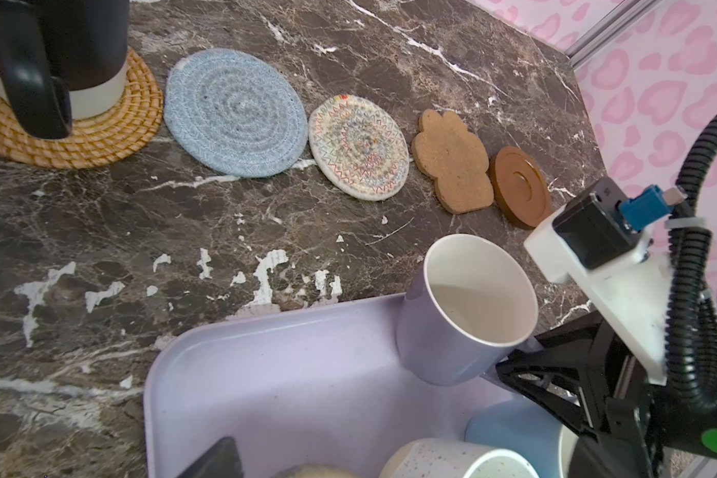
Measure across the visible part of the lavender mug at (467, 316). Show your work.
Physical size ≈ 11.2 cm
Opposite edges: (434, 384), (501, 248)
Apparent size = √((501 - 434)² + (384 - 248)²) = 152 px
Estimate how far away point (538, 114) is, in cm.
56.0
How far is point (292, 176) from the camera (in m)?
0.292
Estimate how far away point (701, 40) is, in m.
0.586
